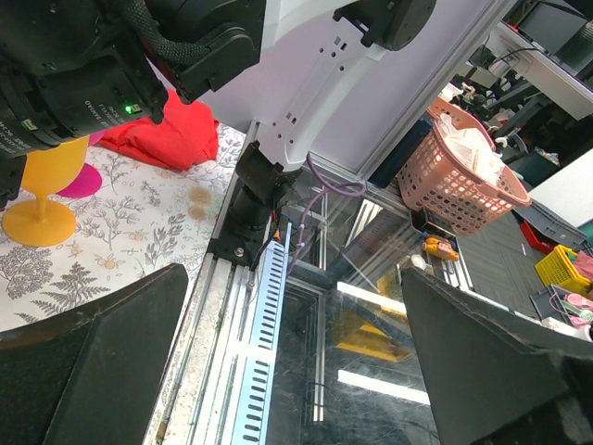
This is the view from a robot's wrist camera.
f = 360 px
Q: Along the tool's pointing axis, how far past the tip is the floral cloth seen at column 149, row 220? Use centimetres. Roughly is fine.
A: About 26 centimetres
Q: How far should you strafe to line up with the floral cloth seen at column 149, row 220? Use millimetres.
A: 213 millimetres to the left
